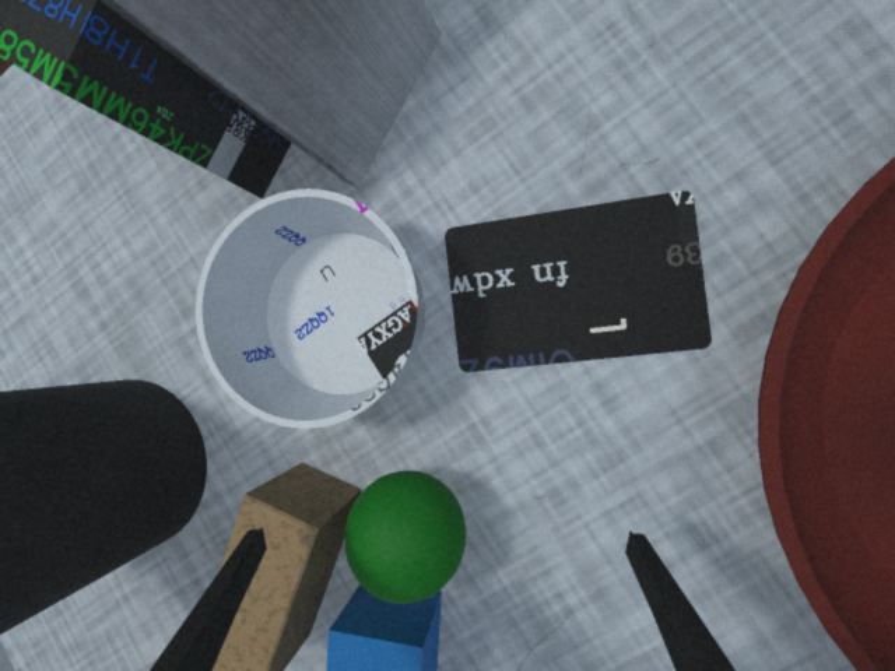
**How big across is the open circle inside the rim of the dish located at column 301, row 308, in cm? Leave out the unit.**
7.1

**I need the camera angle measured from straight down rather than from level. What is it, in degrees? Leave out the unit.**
10

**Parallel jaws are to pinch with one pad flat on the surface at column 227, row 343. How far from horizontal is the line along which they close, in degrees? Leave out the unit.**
8

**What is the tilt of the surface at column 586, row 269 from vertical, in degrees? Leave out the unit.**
90

